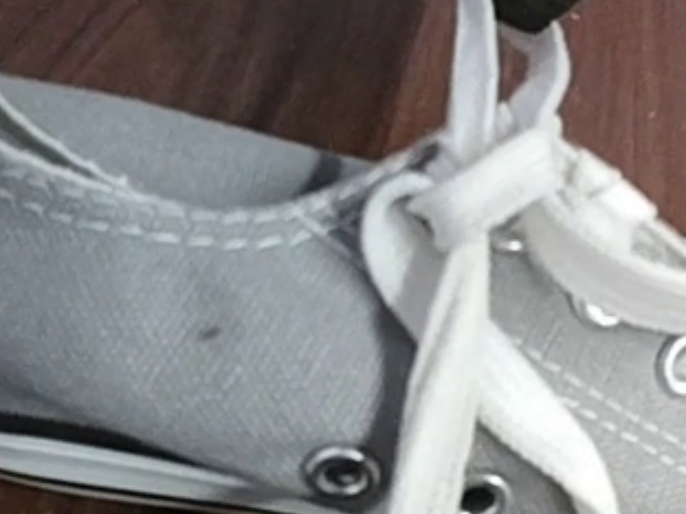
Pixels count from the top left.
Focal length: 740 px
Operator: depth check: the point at column 187, row 183 vs the point at column 665, row 124, which is farther
Robot: the point at column 665, row 124
Operator: Length of the straight line joining the point at column 58, row 51 and the point at column 253, row 38? No need to be exact.
Robot: 0.05m
Operator: For the point at column 590, row 431 and the point at column 253, row 38, whose distance to the camera is larger?
Robot: the point at column 253, row 38
Operator: How far into the scene is the point at column 60, row 163, counting from the camera? No need to be exact.
Robot: 0.09m
Operator: please estimate depth for the point at column 238, row 451
No need to be exact.
Robot: 0.08m
